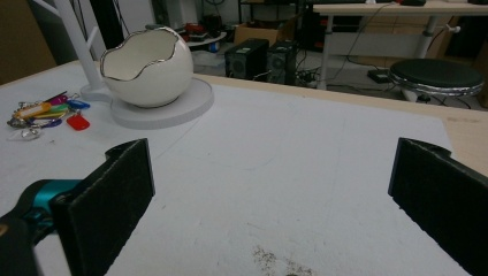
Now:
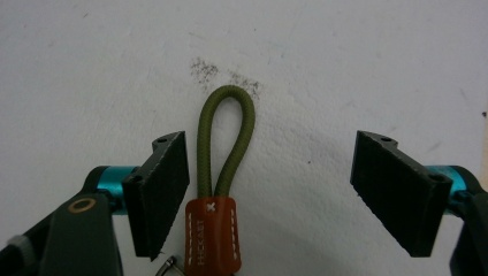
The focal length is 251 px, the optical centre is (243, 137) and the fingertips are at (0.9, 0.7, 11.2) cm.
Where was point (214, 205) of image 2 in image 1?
out of view
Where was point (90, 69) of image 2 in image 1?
[169, 256]
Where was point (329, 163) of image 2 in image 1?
out of view
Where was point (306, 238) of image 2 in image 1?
out of view
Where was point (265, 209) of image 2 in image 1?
out of view
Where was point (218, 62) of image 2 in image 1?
[274, 250]
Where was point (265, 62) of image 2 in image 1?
[312, 250]
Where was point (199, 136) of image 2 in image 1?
out of view
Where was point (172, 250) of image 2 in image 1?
out of view
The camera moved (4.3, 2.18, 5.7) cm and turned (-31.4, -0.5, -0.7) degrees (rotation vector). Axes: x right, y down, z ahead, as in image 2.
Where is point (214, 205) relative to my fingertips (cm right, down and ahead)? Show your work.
Same point in image 1: out of view, so can't triangulate
Depth ≈ 11.6 cm
Right of the camera = (x − centre x) × depth ÷ focal length = (214 − 243) × 11.6 ÷ 251 = -1.3 cm
Down from the camera = (y − centre y) × depth ÷ focal length = (205 − 137) × 11.6 ÷ 251 = 3.1 cm
From the fingertips = (right, down, depth) − fingertips = (-1.3, 3.1, 11.6) − (0.9, 0.7, 11.2) = (-2.2, 2.4, 0.4) cm
If I closed now, would that point be between the fingertips? no
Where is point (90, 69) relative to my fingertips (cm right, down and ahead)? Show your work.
Same point in image 1: (169, 256)
Lens distortion: small
With the camera's turn undone = (169, 256) rotated by (31.4, 0.5, 0.7) degrees = (177, 110)
Disparity in x = 177 − 90 = 87 px
Pixels from centre = 177 − 243 = -66 px
Depth = (focal length × move right − pixels from centre × move ahead) ÷ disparity = (251 × 4.3 − (-66) × 5.7) ÷ 87 = (1079.3 − (-376.2)) ÷ 87 = 1455.5 ÷ 87 = 16.7 cm
Right of the camera ≈ -10.3 cm
Down from the camera ≈ -4.6 cm
From the fingertips = (right, down, depth) − fingertips = (-10.3, -4.6, 16.7) − (0.9, 0.7, 11.2) = (-11.2, -5.3, 5.5) cm
If I closed now, would that point be between the fingertips? no
